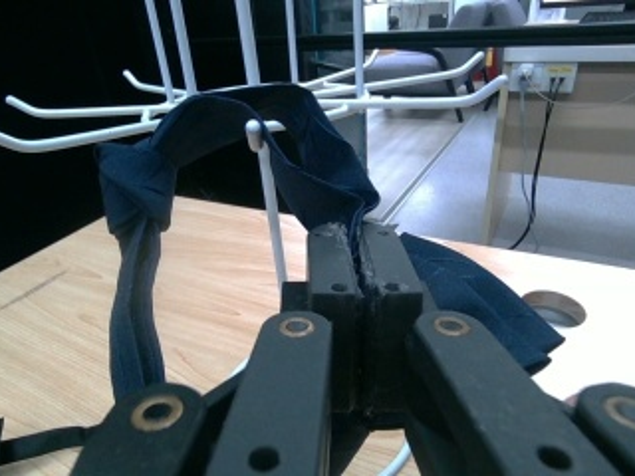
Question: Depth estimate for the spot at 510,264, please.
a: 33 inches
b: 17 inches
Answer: b

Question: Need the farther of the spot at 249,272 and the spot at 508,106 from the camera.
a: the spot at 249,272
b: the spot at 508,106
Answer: b

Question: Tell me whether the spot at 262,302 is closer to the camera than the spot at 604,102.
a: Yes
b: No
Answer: a

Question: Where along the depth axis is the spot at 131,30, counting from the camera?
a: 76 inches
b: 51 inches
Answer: b

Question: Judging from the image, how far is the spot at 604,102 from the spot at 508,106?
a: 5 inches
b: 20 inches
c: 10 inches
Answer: c

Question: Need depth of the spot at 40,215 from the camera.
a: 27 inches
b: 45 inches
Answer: b

